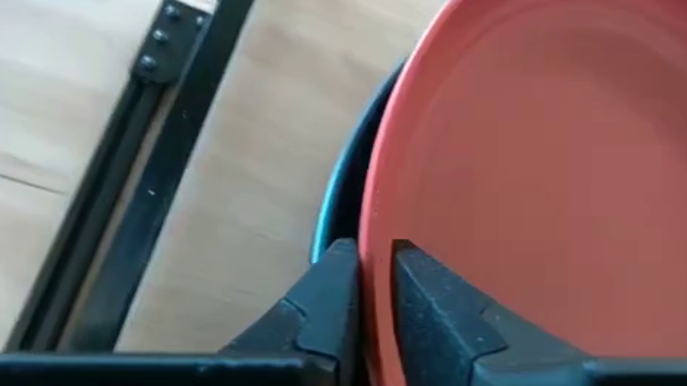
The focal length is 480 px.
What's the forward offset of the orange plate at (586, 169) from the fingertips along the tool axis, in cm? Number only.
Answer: 4.7
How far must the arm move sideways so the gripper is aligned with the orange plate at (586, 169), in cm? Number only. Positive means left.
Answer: -7.0
